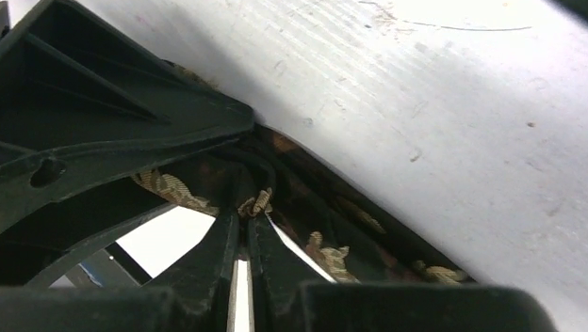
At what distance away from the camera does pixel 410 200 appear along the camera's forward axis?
0.142m

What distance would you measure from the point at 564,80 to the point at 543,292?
0.068 metres

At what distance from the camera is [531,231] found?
12.5cm

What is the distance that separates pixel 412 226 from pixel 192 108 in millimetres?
87

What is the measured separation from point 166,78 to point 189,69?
23 millimetres

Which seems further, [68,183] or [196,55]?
[196,55]

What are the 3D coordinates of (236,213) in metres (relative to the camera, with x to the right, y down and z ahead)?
(-0.020, 0.016, 0.135)

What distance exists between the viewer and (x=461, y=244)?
5.51 inches

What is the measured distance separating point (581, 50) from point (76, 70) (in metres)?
0.132

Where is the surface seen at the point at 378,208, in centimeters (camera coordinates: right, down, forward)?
(3.0, 1.5, 15.0)

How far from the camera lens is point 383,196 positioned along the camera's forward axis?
0.147 meters

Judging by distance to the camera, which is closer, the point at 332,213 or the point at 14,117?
the point at 14,117

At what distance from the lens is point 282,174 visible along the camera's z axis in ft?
0.508

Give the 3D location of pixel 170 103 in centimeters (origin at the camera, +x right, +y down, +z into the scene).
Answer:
(-4.3, -2.2, 13.9)

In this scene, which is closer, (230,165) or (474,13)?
(474,13)

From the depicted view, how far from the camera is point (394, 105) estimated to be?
0.128 m

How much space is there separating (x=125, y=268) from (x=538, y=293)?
0.285 meters

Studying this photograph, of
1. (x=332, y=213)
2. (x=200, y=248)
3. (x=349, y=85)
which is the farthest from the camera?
(x=332, y=213)

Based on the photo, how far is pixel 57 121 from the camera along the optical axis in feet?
0.375

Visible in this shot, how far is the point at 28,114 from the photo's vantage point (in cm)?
11.2

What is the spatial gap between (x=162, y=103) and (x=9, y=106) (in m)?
0.046

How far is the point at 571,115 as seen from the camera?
0.106m

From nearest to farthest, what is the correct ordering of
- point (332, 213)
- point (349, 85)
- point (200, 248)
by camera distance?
1. point (200, 248)
2. point (349, 85)
3. point (332, 213)
